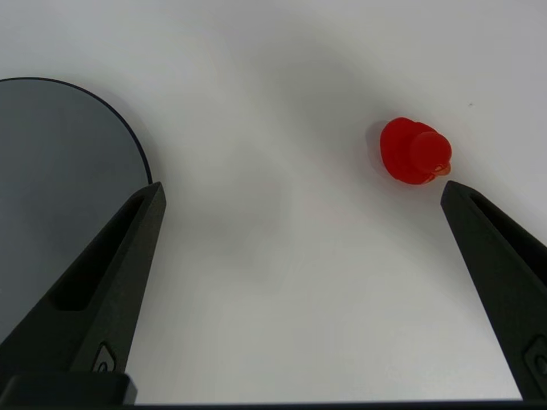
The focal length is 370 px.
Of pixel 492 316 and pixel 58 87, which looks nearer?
pixel 492 316

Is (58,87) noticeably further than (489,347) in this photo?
Yes

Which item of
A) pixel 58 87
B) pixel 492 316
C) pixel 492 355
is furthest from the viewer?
pixel 58 87

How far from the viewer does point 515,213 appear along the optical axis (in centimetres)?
26.4

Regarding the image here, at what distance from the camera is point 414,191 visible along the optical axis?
10.75 inches

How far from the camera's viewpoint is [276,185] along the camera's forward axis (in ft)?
0.925

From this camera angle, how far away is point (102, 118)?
0.283 metres

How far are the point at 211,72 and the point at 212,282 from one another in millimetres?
172

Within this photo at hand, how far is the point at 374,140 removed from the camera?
0.284 metres

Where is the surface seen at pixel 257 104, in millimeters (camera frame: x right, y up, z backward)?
(-13, 81, -299)

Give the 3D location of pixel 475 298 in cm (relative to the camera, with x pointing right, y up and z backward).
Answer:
(14.1, -6.5, -25.2)

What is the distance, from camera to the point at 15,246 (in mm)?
279

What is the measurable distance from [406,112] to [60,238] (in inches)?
11.16

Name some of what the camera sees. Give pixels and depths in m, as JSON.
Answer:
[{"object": "grey plate", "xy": [12, 200], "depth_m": 0.288}, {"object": "duck", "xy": [414, 151], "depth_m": 0.245}]

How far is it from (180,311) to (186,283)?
0.066ft

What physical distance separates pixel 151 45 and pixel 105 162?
114mm

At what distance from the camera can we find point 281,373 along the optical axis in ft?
0.822

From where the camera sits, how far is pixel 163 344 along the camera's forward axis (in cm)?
26.1
